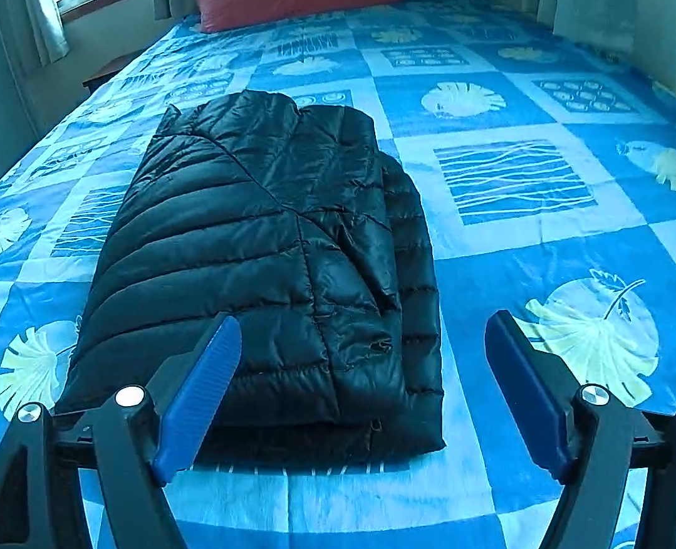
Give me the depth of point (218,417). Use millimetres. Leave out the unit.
189
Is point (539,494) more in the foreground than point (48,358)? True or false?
True.
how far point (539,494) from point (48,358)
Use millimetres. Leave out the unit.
419
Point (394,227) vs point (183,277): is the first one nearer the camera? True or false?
False.
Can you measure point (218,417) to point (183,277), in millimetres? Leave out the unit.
84
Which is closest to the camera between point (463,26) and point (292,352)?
point (292,352)
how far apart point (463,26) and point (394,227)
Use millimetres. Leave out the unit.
925
